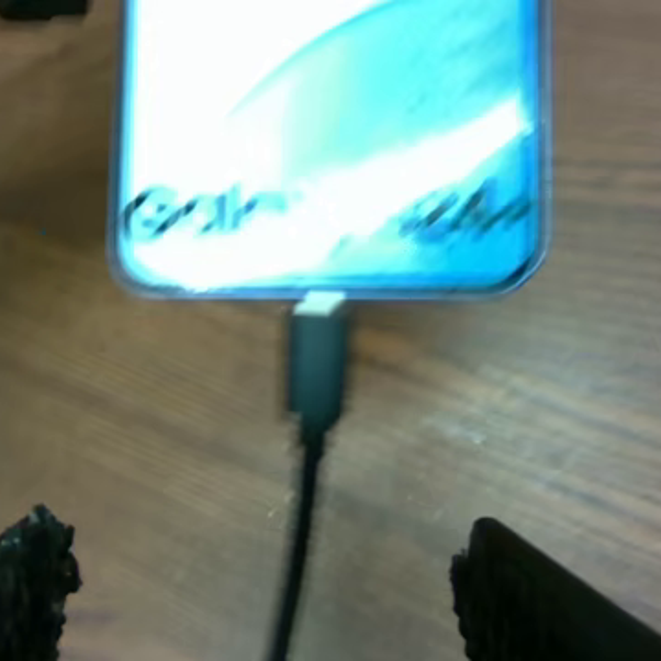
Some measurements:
I need to move sideways to line up with the phone at pixel [331, 140], and the move is one centimetre to the right.
The up/down offset of the phone at pixel [331, 140] from the tool axis, in the end effector's frame, is six centimetres up.
Moving straight along its axis, the tool tip reaches the level of the phone at pixel [331, 140] after four centimetres.
